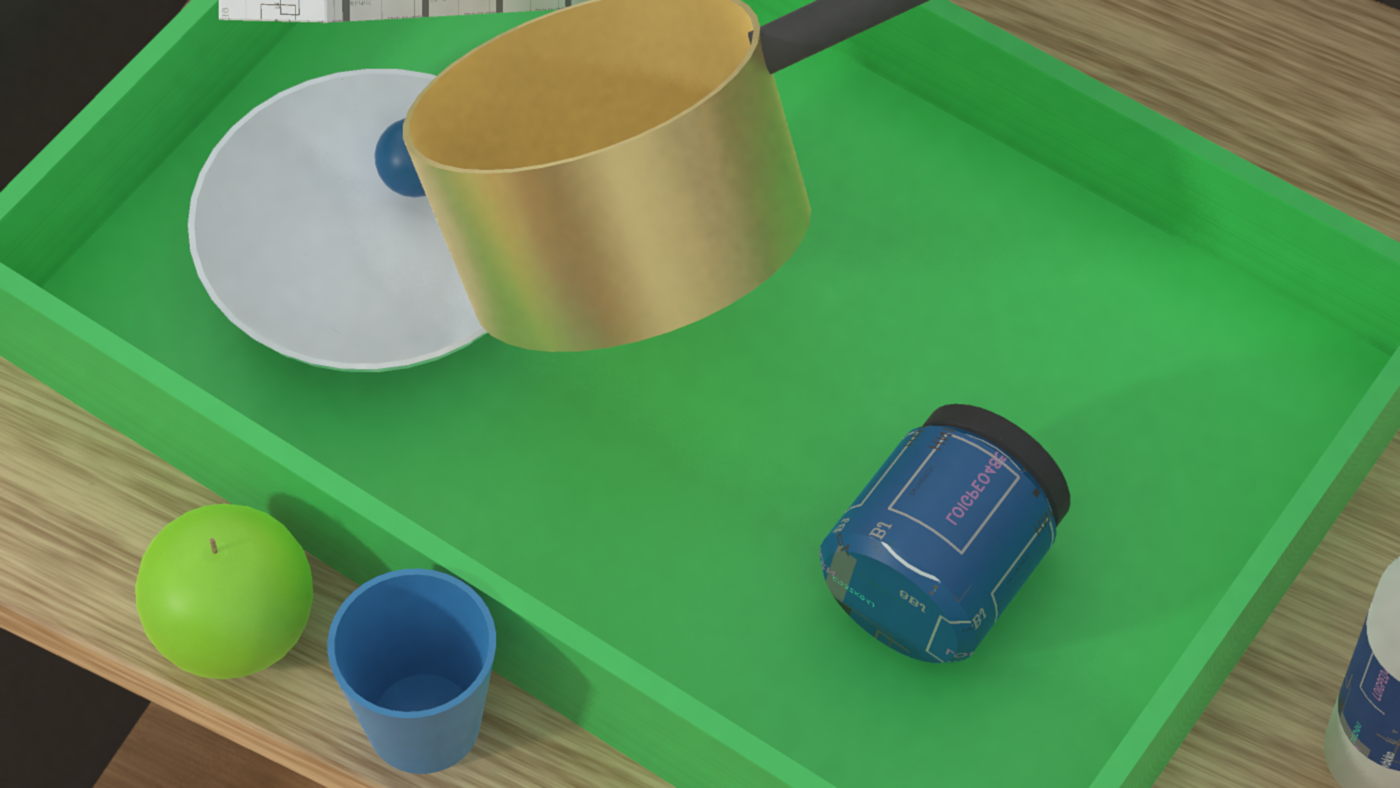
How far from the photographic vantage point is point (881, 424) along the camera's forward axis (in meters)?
1.63

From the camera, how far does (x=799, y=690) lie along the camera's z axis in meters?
1.55

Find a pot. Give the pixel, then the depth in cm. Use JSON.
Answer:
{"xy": [635, 199], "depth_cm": 146.9}

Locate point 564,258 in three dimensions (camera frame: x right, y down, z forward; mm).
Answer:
(-60, -60, 1484)

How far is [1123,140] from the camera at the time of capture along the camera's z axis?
1.65 metres

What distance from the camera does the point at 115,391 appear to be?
5.213 ft

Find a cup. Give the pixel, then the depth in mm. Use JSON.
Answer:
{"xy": [415, 666], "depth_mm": 1547}

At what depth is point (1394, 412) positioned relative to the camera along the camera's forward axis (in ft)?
5.20

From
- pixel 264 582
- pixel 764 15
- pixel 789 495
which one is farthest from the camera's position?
pixel 764 15

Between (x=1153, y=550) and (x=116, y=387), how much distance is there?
495 mm

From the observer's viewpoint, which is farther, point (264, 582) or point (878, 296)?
point (878, 296)

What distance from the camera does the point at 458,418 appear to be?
1.63 m

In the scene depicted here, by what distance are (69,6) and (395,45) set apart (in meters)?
0.20

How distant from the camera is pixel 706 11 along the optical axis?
1576 millimetres

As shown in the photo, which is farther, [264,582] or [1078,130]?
[1078,130]

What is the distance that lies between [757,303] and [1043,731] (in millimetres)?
267

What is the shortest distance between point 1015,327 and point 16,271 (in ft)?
1.60

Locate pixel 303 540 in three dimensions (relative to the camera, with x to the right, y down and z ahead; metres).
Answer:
(-0.186, 0.069, 1.583)

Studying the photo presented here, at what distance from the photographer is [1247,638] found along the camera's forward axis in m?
1.55
